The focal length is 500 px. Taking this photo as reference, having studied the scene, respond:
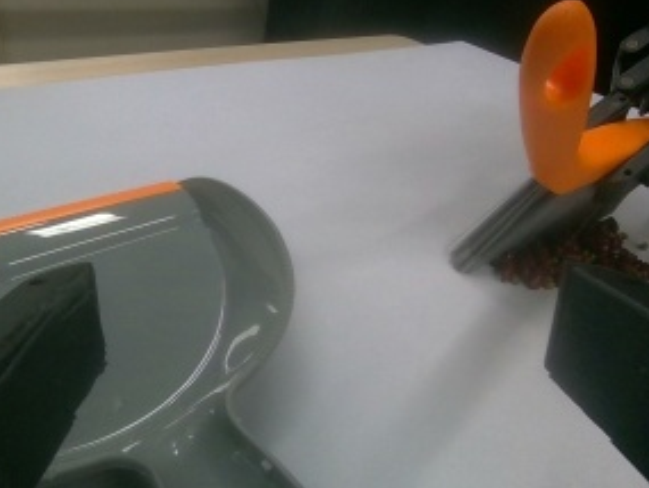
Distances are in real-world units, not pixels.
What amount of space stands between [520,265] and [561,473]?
117mm

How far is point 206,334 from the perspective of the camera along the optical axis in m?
0.190

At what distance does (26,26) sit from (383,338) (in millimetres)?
1445

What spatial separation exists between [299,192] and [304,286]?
0.265 ft

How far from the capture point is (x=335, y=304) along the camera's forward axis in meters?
0.221

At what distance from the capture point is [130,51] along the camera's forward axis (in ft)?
4.799

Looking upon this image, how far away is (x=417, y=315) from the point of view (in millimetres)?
226

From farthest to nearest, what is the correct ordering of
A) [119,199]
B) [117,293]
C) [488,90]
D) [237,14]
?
1. [237,14]
2. [488,90]
3. [119,199]
4. [117,293]

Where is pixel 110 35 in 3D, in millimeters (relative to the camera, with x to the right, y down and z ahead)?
(-629, -613, 1397)

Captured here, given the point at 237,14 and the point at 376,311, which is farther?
the point at 237,14

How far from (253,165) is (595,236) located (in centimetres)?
20.3

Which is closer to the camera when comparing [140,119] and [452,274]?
[452,274]

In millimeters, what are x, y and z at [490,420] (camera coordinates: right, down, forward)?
(61, 65, 189)

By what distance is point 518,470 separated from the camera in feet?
0.573

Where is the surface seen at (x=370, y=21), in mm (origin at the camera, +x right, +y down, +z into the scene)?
(123, -617, 1400)

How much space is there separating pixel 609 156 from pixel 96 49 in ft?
4.926

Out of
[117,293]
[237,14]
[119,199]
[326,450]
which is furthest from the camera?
[237,14]

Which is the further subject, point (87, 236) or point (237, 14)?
point (237, 14)

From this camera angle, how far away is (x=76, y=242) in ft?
0.685

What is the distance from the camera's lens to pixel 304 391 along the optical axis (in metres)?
0.180

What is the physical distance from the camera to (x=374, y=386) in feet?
0.620

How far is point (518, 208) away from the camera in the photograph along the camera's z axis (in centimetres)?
25.4

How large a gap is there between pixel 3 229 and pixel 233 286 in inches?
4.12
